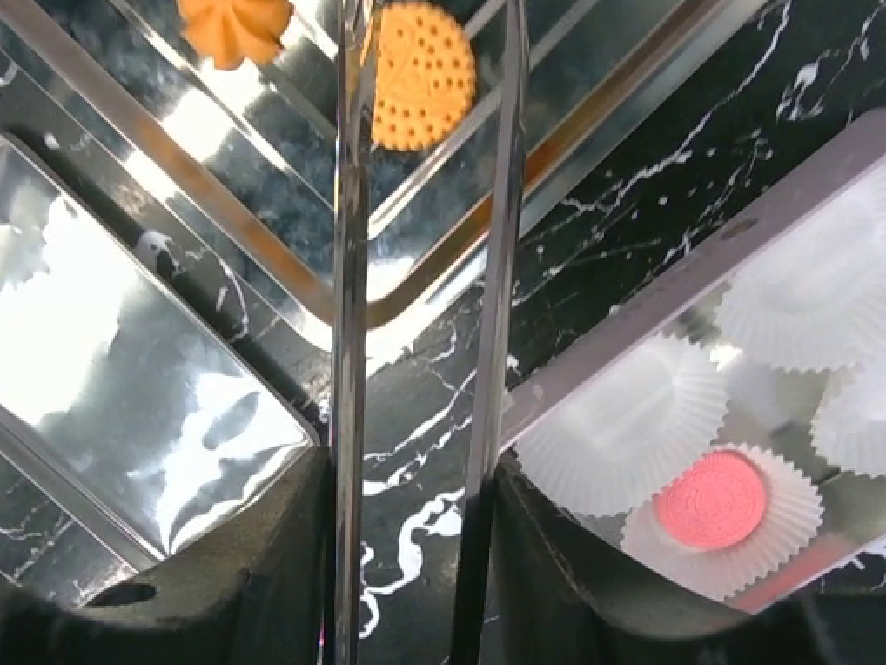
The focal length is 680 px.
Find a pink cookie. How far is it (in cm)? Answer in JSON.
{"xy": [712, 498], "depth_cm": 28.4}
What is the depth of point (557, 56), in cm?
24.4
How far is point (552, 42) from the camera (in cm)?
24.3
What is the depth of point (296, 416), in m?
0.300
